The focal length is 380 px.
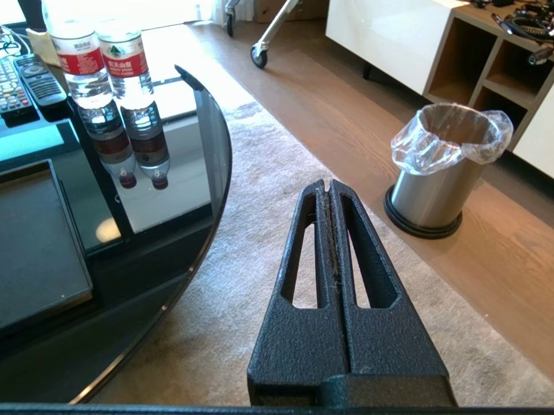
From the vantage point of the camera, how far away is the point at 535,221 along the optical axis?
3.586ft

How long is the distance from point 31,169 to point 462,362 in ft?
2.839

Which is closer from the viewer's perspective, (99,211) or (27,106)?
(99,211)

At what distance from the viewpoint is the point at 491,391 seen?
75.4cm

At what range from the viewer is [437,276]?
94.7 centimetres

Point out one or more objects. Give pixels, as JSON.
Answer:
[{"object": "dark round glass table", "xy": [167, 191]}]

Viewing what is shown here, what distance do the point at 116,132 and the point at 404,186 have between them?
2.414ft

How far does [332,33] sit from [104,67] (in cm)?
133.4

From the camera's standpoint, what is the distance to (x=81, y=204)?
0.472 m

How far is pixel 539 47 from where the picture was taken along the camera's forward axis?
0.955 meters

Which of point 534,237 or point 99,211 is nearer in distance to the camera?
point 99,211

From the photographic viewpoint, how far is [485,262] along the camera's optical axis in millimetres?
987

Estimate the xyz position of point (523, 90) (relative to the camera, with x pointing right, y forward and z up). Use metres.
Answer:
(0.722, 1.077, 0.343)

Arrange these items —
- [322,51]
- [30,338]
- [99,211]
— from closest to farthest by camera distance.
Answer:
[30,338] → [99,211] → [322,51]

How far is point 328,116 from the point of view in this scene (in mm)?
1464

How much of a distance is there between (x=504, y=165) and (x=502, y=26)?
0.461 m

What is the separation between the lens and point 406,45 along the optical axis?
1354 millimetres

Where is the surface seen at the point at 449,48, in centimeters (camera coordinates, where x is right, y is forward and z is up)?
(57.5, 123.8, 52.8)
